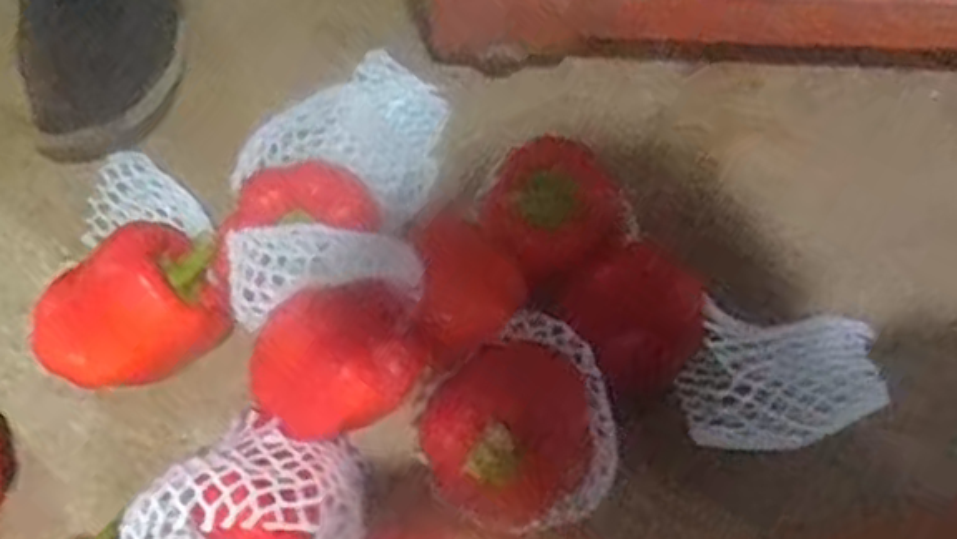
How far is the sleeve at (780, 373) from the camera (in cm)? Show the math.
Edges: (673, 384), (886, 384)
Actual size ≈ 13.0 cm
Size in the image = 886 − 673 = 213 px
Focal length ≈ 990 px
Depth = focal length × actual size ÷ size in the image = 990 × 13.0 ÷ 213 = 60.4 cm
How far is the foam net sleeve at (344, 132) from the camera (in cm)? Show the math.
Edges: (251, 133), (434, 180)
Actual size ≈ 12.6 cm
Size in the image = √((434 − 251)² + (180 − 133)²) = 189 px
Depth = focal length × actual size ÷ size in the image = 990 × 12.6 ÷ 189 = 66.0 cm
